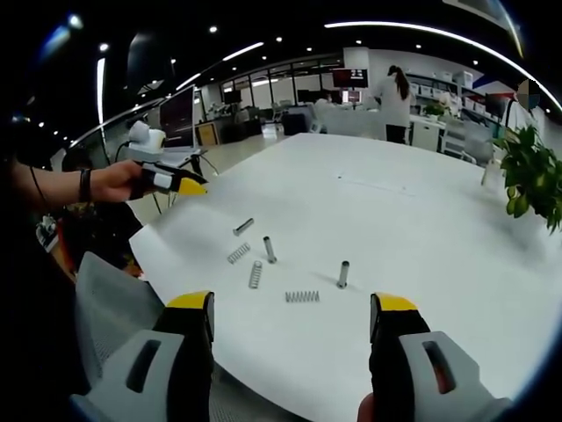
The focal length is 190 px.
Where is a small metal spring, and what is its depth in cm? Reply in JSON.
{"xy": [244, 248], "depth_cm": 38.0}
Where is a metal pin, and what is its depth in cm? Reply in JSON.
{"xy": [272, 259], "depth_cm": 33.8}
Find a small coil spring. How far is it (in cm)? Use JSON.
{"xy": [291, 296], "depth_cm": 27.8}
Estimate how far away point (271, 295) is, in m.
0.284
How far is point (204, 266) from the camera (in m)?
0.348
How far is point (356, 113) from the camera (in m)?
1.167
